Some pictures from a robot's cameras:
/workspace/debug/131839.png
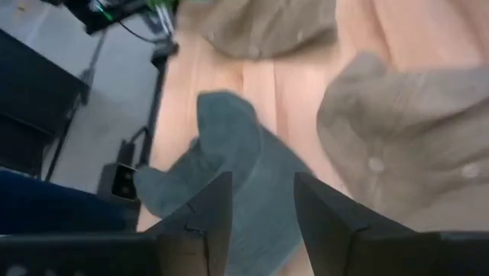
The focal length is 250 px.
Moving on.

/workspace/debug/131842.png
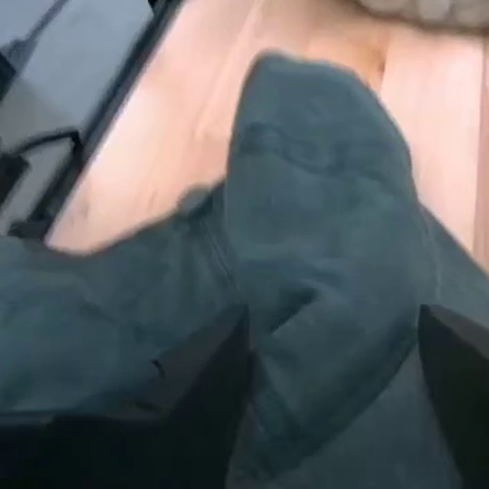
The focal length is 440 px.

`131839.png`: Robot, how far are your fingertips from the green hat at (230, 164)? 14 cm
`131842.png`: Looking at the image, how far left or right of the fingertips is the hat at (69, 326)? Left by 8 cm
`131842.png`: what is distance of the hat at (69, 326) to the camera 13 cm
